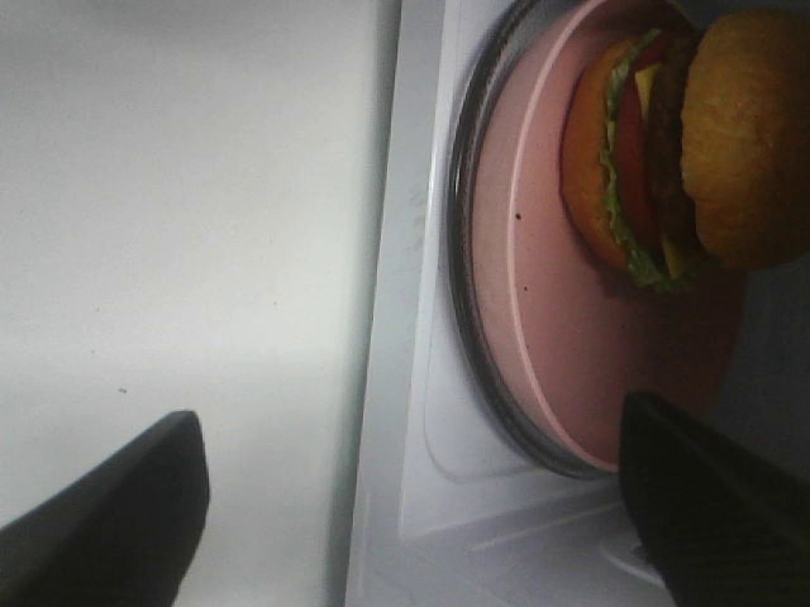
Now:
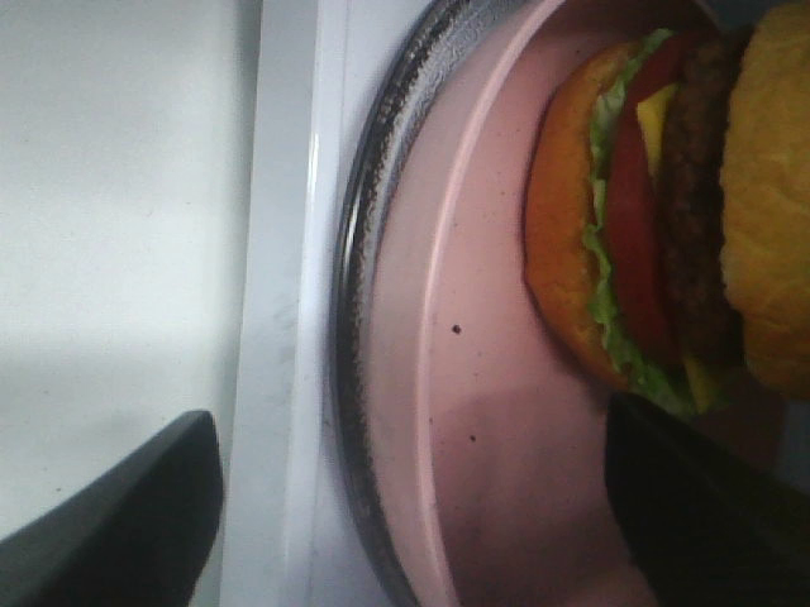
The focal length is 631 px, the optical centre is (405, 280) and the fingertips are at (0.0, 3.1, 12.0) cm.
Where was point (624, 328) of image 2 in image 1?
[624, 219]
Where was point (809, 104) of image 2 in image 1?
[730, 71]
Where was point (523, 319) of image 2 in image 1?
[558, 218]
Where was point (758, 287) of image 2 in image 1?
[702, 180]
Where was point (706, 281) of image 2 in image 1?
[673, 180]
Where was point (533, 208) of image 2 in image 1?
[568, 142]
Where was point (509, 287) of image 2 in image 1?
[550, 196]
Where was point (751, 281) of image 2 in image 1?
[697, 176]
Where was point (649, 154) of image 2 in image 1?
[642, 105]
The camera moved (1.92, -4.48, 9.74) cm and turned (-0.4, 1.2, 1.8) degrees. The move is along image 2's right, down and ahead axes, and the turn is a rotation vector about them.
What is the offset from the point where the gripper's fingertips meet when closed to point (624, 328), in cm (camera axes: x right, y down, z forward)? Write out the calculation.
In image 1: (624, 219)
Lens distortion: small
Corrected for the turn = (624, 219) rotated by (0.4, -1.2, -1.8) degrees = (607, 208)
Parallax in y = 208 - 328 = -120 px
Pixels from centre = 208 - 280 = -72 px
Depth = (focal length * move down - pixels from centre * move ahead) / parallax = (631 * (-4.48) - (-72) * 9.74) / (-120) = (-2826.88 - (-701.28)) / (-120) = -2125.6 / (-120) = 17.7 cm
Right of the camera = (x - centre x) * depth / focal length = (624 - 405) * 17.7 / 631 = 6.1 cm
Down from the camera = (y - centre y) * depth / focal length = (328 - 280) * 17.7 / 631 = 1.3 cm
Offset = (right, down, depth) - fingertips = (6.1, 1.3, 17.7) - (0.0, 3.1, 12.0) = (6.1, -1.8, 5.7) cm
Between the fingers? no
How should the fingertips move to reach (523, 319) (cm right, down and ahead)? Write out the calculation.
In image 1: (558, 218)
Lens distortion: small
Corrected for the turn = (558, 218) rotated by (0.4, -1.2, -1.8) degrees = (542, 209)
Parallax in y = 209 - 319 = -110 px
Pixels from centre = 209 - 280 = -71 px
Depth = (focal length * move down - pixels from centre * move ahead) / parallax = (631 * (-4.48) - (-71) * 9.74) / (-110) = (-2826.88 - (-691.54)) / (-110) = -2135.34 / (-110) = 19.4 cm
Right of the camera = (x - centre x) * depth / focal length = (523 - 405) * 19.4 / 631 = 3.6 cm
Down from the camera = (y - centre y) * depth / focal length = (319 - 280) * 19.4 / 631 = 1.2 cm
Offset = (right, down, depth) - fingertips = (3.6, 1.2, 19.4) - (0.0, 3.1, 12.0) = (3.6, -1.9, 7.4) cm
Between the fingers? no
